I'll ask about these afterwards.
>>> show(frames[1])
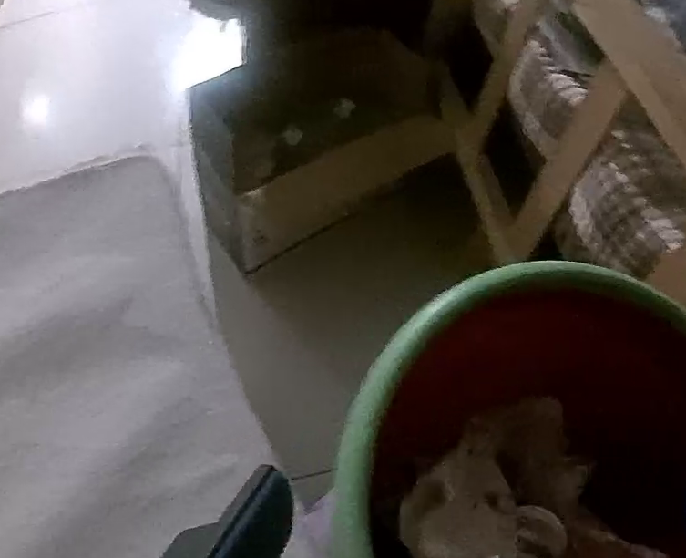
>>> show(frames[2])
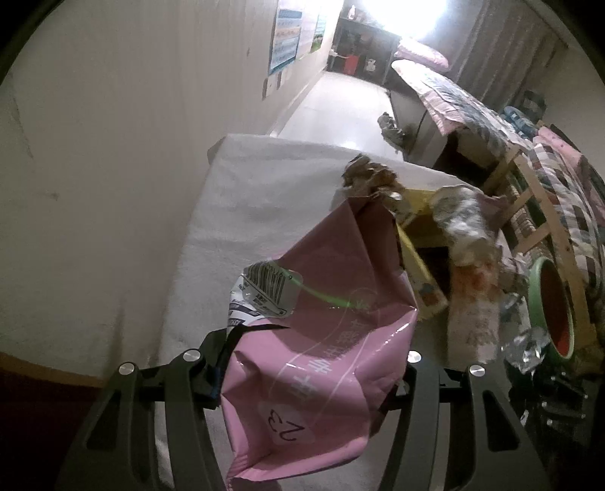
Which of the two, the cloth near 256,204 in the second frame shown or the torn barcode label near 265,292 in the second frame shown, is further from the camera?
Between the cloth near 256,204 in the second frame shown and the torn barcode label near 265,292 in the second frame shown, the greater distance from the camera belongs to the cloth.
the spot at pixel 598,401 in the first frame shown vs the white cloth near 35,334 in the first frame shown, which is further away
Out of the spot at pixel 598,401 in the first frame shown and the white cloth near 35,334 in the first frame shown, the one further from the camera is the spot at pixel 598,401 in the first frame shown.
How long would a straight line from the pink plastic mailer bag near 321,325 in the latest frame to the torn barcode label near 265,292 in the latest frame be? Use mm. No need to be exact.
The pink plastic mailer bag near 321,325 in the latest frame and the torn barcode label near 265,292 in the latest frame are 27 millimetres apart.
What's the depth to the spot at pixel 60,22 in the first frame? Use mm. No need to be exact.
The spot at pixel 60,22 in the first frame has a depth from the camera of 1179 millimetres.
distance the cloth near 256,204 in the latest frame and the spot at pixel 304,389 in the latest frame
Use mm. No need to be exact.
Measured point to point, the cloth near 256,204 in the latest frame and the spot at pixel 304,389 in the latest frame are 233 millimetres apart.
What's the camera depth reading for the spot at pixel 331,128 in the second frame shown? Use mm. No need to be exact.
The spot at pixel 331,128 in the second frame shown appears at a camera distance of 1230 millimetres.
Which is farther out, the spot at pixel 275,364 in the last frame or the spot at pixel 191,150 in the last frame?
Ranking the spot at pixel 275,364 in the last frame and the spot at pixel 191,150 in the last frame by depth, the farther comes out as the spot at pixel 191,150 in the last frame.
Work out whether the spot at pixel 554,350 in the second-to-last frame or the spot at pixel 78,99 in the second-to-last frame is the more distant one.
Given the spot at pixel 554,350 in the second-to-last frame and the spot at pixel 78,99 in the second-to-last frame, the farther one from the lens is the spot at pixel 78,99 in the second-to-last frame.
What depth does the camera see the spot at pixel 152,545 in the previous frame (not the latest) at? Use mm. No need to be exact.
The distance between the lens and the spot at pixel 152,545 in the previous frame (not the latest) is 219 millimetres.
